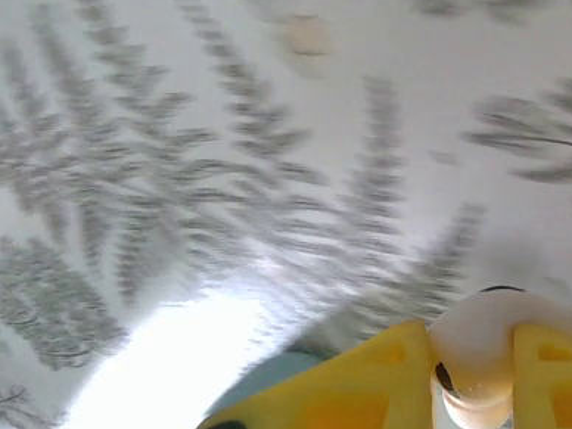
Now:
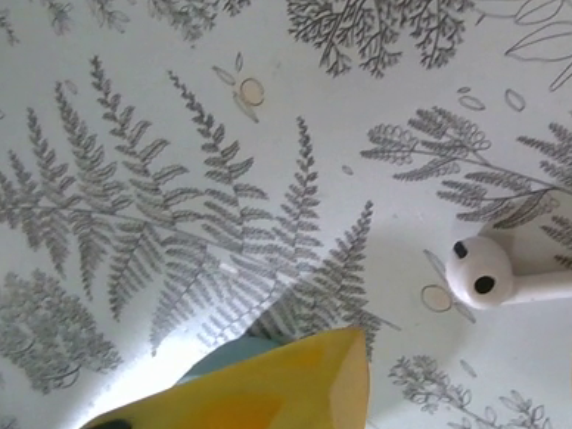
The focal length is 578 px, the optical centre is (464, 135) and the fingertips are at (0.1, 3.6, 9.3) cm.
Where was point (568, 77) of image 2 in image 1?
out of view
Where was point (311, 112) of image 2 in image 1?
[397, 71]
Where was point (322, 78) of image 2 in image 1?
[418, 22]
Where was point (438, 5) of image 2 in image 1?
out of view
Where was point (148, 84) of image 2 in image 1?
[159, 15]
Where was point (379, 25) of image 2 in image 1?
out of view
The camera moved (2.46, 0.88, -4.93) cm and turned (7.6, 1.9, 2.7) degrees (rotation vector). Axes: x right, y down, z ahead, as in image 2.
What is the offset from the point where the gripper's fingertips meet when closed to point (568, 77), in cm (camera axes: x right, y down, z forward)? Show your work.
Same point in image 1: out of view, so can't triangulate
Depth ≈ 12.5 cm
Right of the camera = (x - centre x) × depth / focal length = (568 - 464) × 12.5 / 578 = 2.2 cm
Down from the camera = (y - centre y) × depth / focal length = (77 - 135) × 12.5 / 578 = -1.3 cm
From the fingertips = (right, down, depth) - fingertips = (2.2, -1.3, 12.5) - (0.1, 3.6, 9.3) = (2.1, -4.9, 3.2) cm
Would closing now pinch that exact spot? no
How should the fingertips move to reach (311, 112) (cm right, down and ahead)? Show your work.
Same point in image 1: (397, 71)
Lens distortion: small
Corrected for the turn = (397, 71) rotated by (-7.6, -1.9, -2.7) degrees = (377, 151)
Parallax in x = 377 - 311 = 66 px
Pixels from centre = 377 - 464 = -87 px
Depth = (focal length × move right - pixels from centre × move ahead) / parallax = (578 × 2.46 - (-87) × (-4.93)) / 66 = (1421.88 - 428.91) / 66 = 992.97 / 66 = 15.0 cm
Right of the camera = (x - centre x) × depth / focal length = (311 - 464) × 15.0 / 578 = -4.0 cm
Down from the camera = (y - centre y) × depth / focal length = (112 - 135) × 15.0 / 578 = -0.6 cm
From the fingertips = (right, down, depth) - fingertips = (-4.0, -0.6, 15.0) - (0.1, 3.6, 9.3) = (-4.1, -4.2, 5.7) cm
Would closing now pinch that exact spot? no
